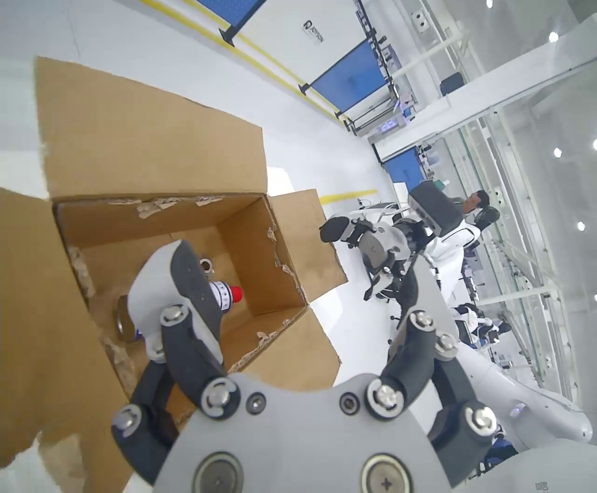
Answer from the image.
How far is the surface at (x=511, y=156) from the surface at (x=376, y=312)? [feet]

22.6 feet

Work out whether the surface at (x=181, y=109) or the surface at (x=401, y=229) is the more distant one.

The surface at (x=401, y=229)

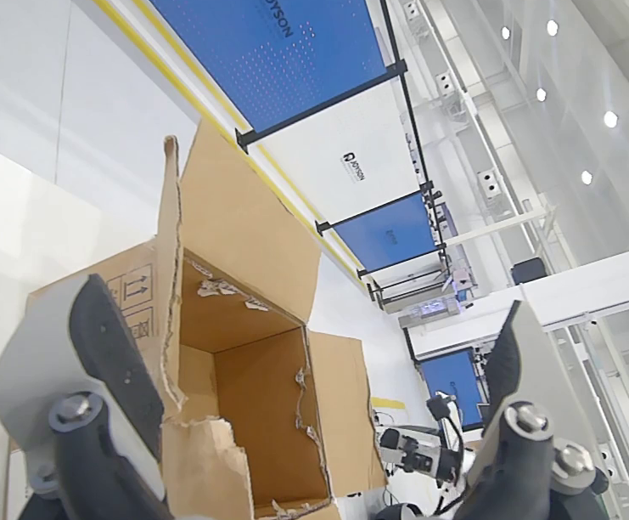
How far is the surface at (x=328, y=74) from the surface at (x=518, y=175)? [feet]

22.1 feet

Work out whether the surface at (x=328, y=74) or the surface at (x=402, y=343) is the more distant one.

The surface at (x=402, y=343)

